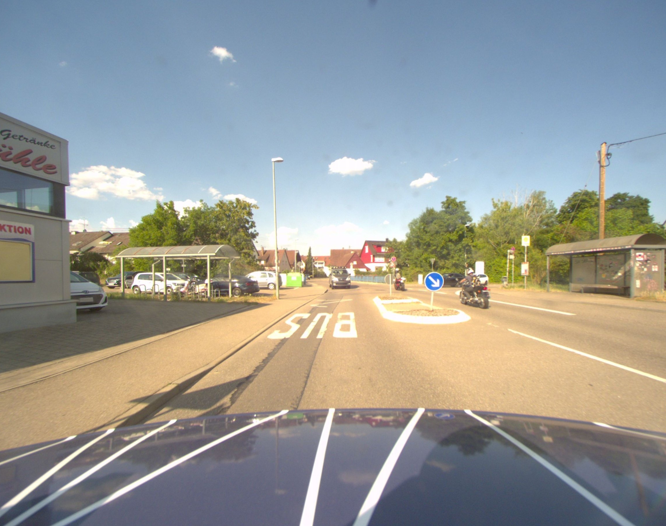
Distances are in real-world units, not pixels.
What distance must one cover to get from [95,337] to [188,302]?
25.6 feet

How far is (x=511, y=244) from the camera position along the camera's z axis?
151 ft

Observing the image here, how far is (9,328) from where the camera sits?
18.5 feet

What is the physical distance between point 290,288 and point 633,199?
96384 millimetres

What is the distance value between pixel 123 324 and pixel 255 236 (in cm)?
3179

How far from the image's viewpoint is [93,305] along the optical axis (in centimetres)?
835

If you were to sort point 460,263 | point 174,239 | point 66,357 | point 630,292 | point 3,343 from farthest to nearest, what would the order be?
point 460,263 > point 174,239 > point 630,292 > point 3,343 > point 66,357

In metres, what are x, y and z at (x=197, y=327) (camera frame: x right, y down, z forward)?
(-4.19, 1.99, 8.07)

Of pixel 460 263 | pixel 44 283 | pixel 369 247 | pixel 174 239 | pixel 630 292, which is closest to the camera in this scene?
pixel 44 283

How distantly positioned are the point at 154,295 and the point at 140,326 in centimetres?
981

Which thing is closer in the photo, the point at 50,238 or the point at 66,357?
the point at 66,357

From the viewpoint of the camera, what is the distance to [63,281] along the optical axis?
667 centimetres

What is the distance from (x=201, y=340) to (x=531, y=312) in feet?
37.1

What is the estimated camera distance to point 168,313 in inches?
386

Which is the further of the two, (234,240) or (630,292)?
(234,240)

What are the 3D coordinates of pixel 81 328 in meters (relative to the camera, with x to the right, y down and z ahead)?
(-6.61, 1.73, 6.85)

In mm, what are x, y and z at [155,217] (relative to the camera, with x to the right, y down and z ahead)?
(-21480, -5390, 32244)

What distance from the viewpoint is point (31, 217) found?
20.3 ft

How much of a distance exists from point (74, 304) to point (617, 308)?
18516 mm

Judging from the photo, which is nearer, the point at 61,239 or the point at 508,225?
the point at 61,239

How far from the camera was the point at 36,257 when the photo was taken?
20.4ft

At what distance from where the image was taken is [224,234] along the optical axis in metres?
36.5

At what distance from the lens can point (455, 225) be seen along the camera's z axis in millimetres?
36592
